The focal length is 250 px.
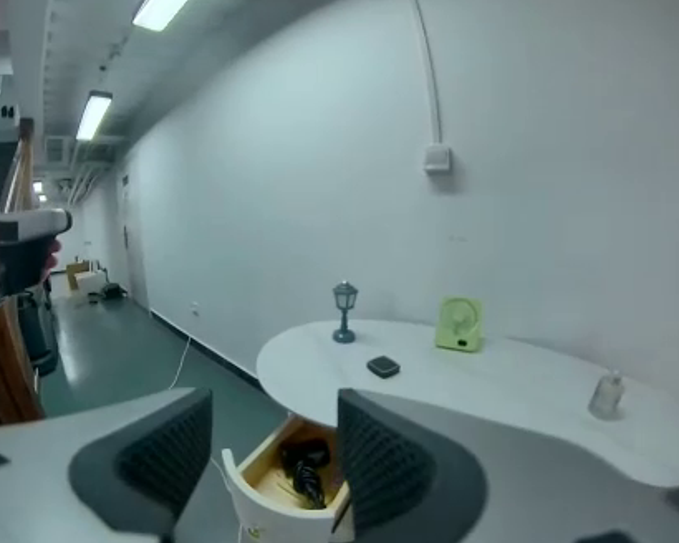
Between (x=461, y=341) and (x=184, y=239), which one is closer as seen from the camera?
(x=461, y=341)

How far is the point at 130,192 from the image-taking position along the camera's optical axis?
2313 mm

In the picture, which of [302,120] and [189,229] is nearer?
[302,120]

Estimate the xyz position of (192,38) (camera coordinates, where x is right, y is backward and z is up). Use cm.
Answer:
(-101.0, -127.7, 185.7)

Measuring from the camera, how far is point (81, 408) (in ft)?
2.94

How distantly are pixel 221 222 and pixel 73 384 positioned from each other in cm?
162.1

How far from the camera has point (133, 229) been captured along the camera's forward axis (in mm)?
2374

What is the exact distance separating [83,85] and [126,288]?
2.81 m

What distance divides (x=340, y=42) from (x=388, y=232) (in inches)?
35.52

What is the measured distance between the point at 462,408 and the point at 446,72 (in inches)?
41.11

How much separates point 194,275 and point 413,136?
174.9 cm

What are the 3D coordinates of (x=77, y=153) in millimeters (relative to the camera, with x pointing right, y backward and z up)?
(-3503, -2009, 1703)

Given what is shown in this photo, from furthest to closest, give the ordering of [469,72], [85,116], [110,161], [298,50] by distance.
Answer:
[110,161]
[85,116]
[298,50]
[469,72]

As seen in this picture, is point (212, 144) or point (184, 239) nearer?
point (212, 144)

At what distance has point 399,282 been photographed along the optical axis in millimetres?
1012

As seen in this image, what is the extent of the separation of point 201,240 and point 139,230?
142.7 centimetres

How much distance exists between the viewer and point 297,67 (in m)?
1.04

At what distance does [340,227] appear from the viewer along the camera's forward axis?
1.10 m

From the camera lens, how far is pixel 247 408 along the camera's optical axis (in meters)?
1.36

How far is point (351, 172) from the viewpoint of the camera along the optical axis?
1030mm

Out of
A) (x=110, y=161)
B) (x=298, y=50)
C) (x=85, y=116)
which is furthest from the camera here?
(x=110, y=161)

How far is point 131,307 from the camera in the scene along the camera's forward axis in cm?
248.9

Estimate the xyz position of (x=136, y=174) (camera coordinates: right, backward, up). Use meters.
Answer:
(-2.299, -2.154, 1.165)
